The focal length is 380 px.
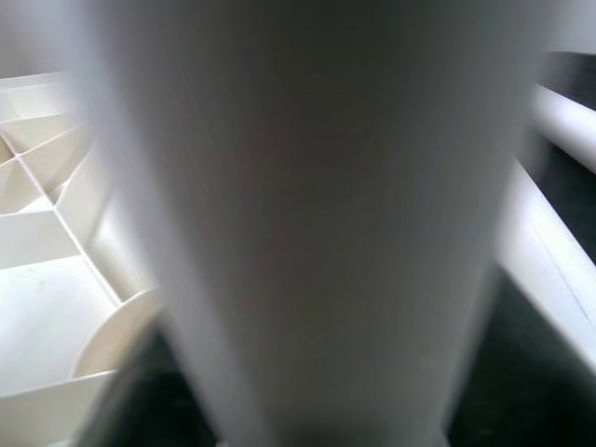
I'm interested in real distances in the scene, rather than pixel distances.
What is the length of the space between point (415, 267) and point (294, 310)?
0.020 m

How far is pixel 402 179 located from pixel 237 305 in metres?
0.034

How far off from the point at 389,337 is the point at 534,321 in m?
0.025

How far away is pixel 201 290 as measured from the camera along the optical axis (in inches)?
2.54

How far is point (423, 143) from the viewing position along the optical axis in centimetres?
4.5

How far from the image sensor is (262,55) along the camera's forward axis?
4.3 centimetres

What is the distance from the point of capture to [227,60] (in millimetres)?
44

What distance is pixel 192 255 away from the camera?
6.2cm

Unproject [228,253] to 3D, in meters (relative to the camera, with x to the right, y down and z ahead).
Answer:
(-0.011, 0.005, 0.058)

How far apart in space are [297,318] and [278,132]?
30 mm

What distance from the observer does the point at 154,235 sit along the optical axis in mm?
65

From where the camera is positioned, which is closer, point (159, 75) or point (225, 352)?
point (159, 75)

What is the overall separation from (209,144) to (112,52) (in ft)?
0.068

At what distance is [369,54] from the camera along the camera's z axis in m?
0.041

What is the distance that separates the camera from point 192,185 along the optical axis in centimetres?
5.5

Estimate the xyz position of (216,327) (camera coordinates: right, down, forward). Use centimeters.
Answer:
(-1.5, 1.9, 6.7)

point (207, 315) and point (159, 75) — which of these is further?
point (207, 315)

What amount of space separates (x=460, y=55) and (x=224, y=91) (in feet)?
0.088

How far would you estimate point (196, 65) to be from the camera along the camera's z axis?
44mm

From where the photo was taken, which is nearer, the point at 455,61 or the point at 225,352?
the point at 455,61

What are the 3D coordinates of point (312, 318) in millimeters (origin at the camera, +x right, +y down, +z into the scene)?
(2, 16, 60)
